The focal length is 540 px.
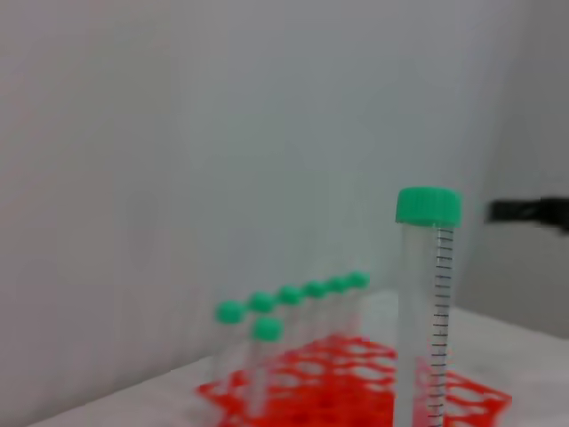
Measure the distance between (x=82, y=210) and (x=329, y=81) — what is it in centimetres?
33.0

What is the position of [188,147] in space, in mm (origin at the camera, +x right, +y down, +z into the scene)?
(-80, -61, 484)

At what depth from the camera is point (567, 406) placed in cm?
54.5

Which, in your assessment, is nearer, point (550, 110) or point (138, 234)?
point (138, 234)

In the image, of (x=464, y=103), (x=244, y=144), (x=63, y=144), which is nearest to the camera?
(x=63, y=144)

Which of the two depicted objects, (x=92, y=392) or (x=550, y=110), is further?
(x=550, y=110)

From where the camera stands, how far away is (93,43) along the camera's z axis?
0.394 metres

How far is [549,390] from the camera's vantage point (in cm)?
57.5

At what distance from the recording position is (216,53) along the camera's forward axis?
1.584 ft

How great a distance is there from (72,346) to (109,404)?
5.5cm

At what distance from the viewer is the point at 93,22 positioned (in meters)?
0.390

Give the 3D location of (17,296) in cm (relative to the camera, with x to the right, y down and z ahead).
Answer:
(-18.9, 5.8, 39.5)

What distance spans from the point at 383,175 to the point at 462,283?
540mm

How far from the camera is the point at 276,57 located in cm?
54.4

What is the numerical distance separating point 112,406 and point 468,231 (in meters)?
0.913

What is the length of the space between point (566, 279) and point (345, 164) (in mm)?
670

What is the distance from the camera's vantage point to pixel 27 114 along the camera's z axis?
0.371m

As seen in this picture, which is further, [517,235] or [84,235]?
[517,235]

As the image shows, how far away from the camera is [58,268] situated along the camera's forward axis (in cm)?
41.4

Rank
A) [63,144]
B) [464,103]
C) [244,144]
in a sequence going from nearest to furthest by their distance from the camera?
1. [63,144]
2. [244,144]
3. [464,103]

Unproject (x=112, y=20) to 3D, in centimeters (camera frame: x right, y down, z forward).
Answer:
(-12.2, -14.3, 40.1)

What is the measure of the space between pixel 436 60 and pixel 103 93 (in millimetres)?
589

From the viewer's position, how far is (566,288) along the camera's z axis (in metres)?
1.105
